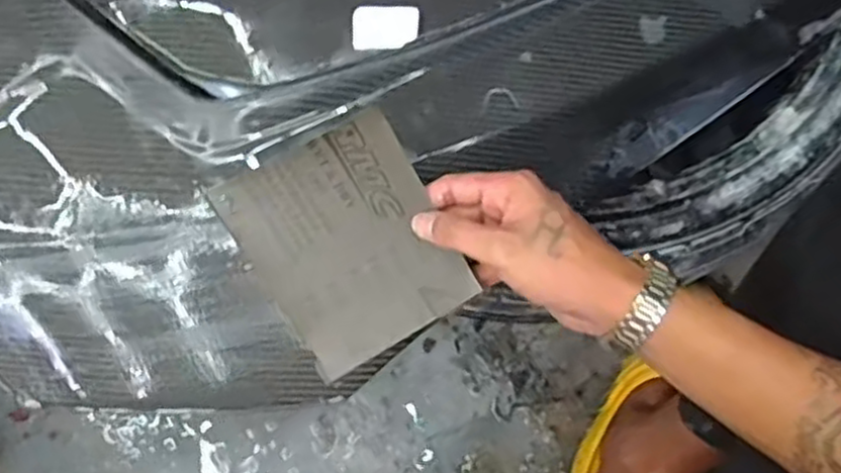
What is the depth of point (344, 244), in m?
0.45
